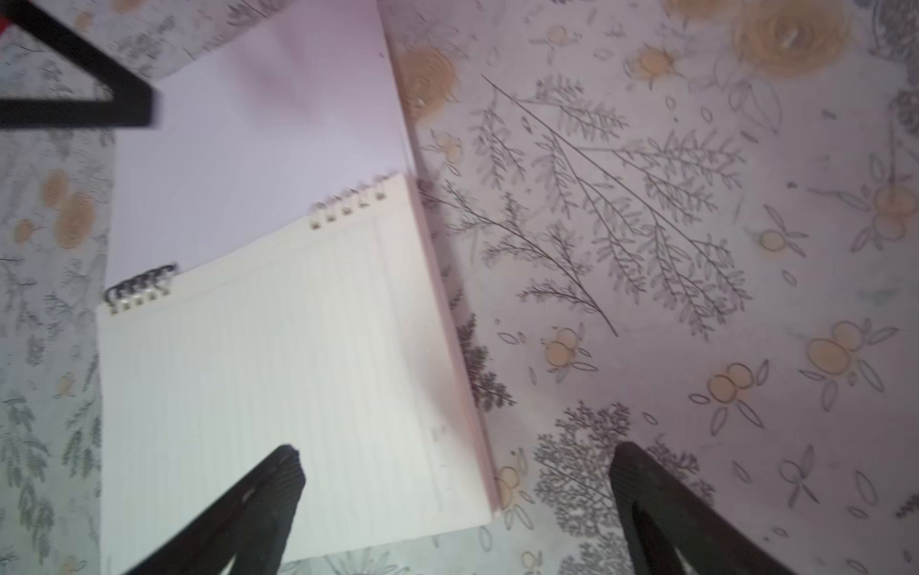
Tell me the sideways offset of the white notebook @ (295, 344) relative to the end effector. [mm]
86 left
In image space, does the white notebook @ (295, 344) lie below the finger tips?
no
